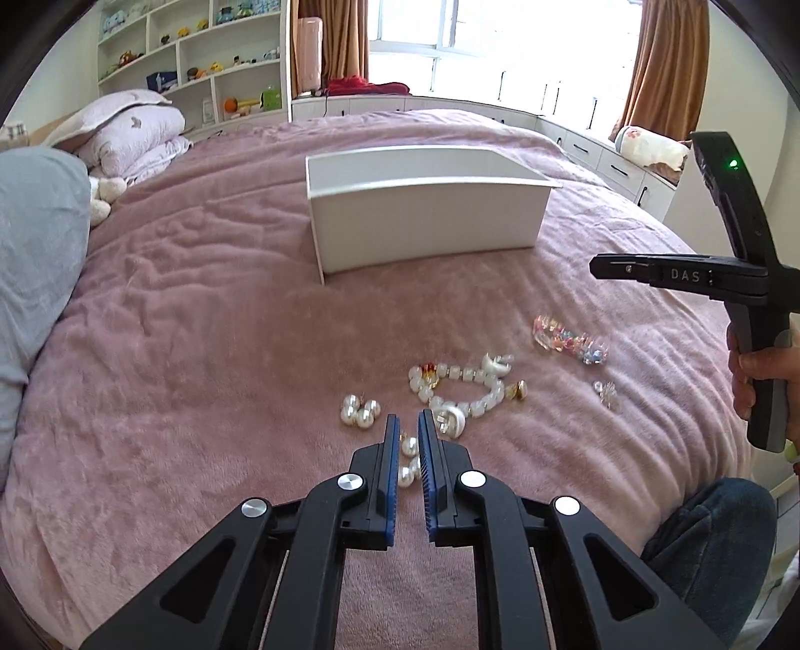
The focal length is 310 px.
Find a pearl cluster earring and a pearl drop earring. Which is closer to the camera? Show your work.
Pearl cluster earring: at (357, 411), depth: about 20.4 cm
Pearl drop earring: at (408, 462), depth: about 17.8 cm
Compare the depths: 17.8 < 20.4
Closer: pearl drop earring
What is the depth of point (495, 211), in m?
0.314
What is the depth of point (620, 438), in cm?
18.0
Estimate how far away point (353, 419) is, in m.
0.198
